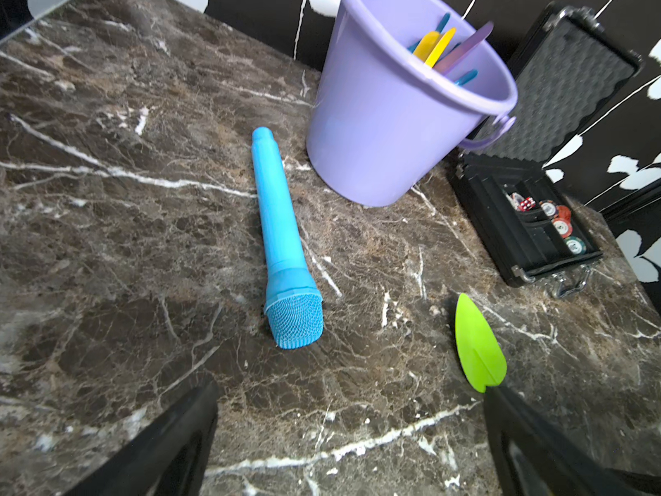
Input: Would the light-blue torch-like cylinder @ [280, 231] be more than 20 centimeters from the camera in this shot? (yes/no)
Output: Yes.
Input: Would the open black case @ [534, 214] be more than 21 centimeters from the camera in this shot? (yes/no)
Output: Yes.
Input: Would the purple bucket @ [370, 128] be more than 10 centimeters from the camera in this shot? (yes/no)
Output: Yes.
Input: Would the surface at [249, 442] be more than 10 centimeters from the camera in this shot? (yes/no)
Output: Yes.
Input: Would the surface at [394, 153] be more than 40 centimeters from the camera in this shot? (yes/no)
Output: No.
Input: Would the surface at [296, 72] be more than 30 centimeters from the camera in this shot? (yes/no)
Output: Yes.
